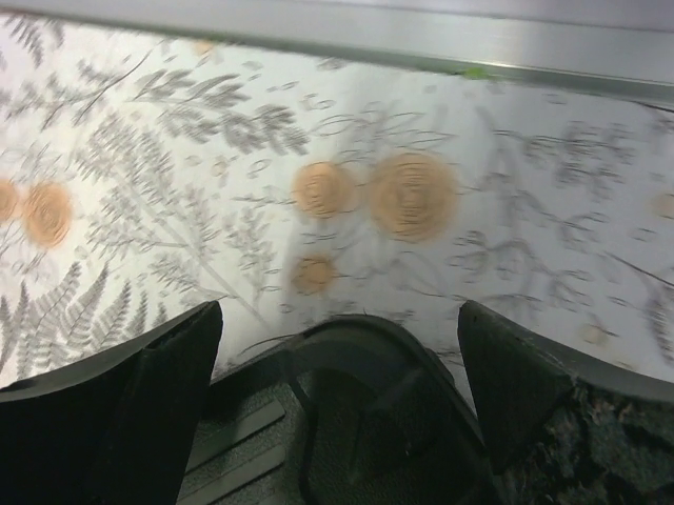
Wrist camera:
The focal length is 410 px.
The depth of point (x=36, y=83) minus the depth of point (x=450, y=220) comes out to 7.6 cm.
The z-distance from the camera to point (x=598, y=270) is 15.6 cm.
Measured from the camera, the farther of point (x=490, y=441) and point (x=53, y=428) is point (x=490, y=441).
The distance of point (x=475, y=220) from point (x=53, y=428) is about 15.3 cm.
The straight-line distance between point (x=490, y=441) and point (x=598, y=270) is 8.3 cm.
Point (x=380, y=148) and point (x=450, y=220) sit about 4.4 cm from each other.
